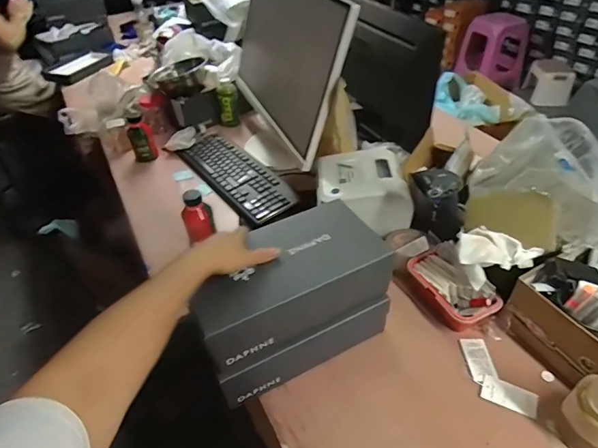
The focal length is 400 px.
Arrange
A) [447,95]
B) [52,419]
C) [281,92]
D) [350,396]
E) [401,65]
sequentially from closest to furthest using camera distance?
[52,419]
[350,396]
[401,65]
[281,92]
[447,95]

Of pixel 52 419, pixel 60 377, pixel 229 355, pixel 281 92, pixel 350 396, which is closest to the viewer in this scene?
pixel 52 419

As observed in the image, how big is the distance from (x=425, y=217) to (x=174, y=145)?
2.445 ft

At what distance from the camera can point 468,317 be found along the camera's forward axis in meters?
0.667

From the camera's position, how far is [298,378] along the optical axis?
652mm

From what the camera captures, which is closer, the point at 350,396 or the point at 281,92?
the point at 350,396

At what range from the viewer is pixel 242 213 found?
3.278ft

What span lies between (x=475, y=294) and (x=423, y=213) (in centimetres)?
20.9

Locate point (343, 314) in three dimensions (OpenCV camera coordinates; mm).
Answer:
(70, 143, 624)

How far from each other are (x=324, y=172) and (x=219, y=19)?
36.05 inches

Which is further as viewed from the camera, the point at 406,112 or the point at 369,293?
the point at 406,112

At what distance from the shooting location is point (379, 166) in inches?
34.10

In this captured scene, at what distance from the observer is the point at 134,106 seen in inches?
51.36

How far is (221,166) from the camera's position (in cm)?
114.5

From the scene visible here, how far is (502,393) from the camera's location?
60.8 centimetres

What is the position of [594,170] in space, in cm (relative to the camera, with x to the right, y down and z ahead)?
(45.9, -8.3, 62.2)

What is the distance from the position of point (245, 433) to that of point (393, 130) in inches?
39.76

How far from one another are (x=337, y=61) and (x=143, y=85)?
0.811 metres

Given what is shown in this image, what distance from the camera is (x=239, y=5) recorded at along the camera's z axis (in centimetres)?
154.6

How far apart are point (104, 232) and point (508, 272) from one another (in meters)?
1.502

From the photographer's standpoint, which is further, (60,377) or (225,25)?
(225,25)

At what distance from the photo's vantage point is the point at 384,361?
0.657 metres

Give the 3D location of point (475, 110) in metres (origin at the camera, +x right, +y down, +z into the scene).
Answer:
(0.817, -0.520, 1.877)
